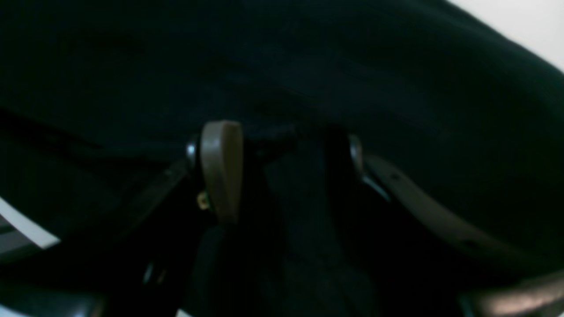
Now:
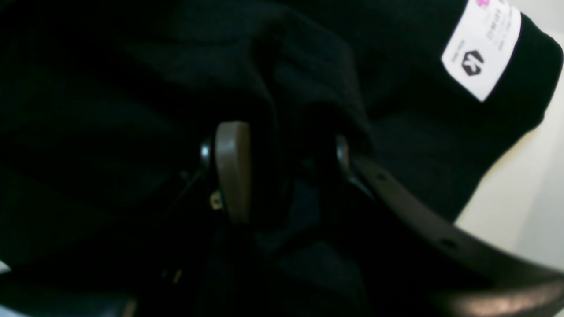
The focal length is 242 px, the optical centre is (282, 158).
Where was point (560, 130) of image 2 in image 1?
out of view
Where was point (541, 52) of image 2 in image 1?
out of view
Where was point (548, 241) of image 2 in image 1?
out of view
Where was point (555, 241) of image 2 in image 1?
out of view
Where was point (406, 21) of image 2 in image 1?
[537, 78]
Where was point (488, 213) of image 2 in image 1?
out of view
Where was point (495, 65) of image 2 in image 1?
out of view
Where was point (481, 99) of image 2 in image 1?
out of view
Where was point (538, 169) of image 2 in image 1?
out of view
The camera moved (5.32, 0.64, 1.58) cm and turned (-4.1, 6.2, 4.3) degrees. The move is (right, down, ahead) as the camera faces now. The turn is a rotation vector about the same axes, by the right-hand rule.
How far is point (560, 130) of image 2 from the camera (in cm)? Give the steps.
Same point in image 1: out of view, so can't triangulate
Estimated depth ≈ 13.7 cm
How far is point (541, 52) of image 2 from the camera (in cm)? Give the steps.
Same point in image 1: out of view, so can't triangulate
Estimated depth ≈ 12.1 cm
